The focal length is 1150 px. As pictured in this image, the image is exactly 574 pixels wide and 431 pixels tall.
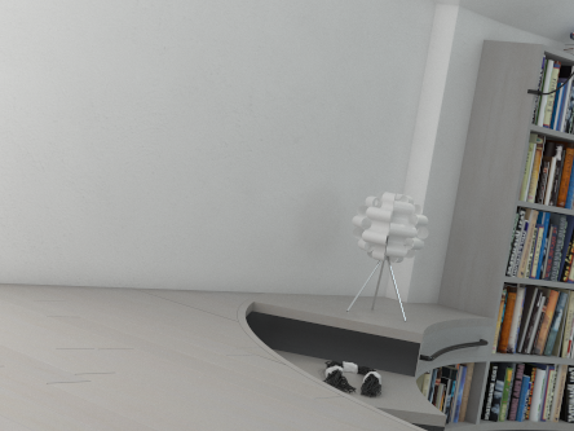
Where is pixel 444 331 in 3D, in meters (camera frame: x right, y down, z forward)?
(0.71, 0.52, 5.16)

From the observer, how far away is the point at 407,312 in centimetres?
521

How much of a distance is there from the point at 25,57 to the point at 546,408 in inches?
134

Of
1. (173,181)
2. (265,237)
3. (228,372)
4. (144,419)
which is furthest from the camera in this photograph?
(265,237)

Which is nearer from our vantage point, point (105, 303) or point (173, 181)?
point (105, 303)

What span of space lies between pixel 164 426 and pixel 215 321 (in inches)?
60.2

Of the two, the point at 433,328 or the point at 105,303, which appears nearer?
the point at 105,303

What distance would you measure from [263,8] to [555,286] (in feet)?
7.35

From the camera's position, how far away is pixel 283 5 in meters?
4.81

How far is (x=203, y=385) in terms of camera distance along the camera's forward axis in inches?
115

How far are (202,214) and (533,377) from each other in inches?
87.7

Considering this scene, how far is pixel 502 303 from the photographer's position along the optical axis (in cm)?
571

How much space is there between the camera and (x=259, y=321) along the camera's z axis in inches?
184

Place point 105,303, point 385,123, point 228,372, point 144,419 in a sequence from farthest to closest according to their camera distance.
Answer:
point 385,123, point 105,303, point 228,372, point 144,419

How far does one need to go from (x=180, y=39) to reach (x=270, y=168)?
2.56 ft

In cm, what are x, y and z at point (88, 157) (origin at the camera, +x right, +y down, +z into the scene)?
(-72, -21, 418)

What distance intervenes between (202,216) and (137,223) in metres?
0.34

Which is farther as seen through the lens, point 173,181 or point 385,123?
point 385,123

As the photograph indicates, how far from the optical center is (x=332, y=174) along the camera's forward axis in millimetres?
5234

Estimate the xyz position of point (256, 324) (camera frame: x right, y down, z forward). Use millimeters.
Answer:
(-120, 434, 4666)

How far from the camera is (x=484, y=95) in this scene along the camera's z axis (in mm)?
5730

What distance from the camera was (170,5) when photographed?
14.2ft

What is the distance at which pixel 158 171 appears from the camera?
4442mm
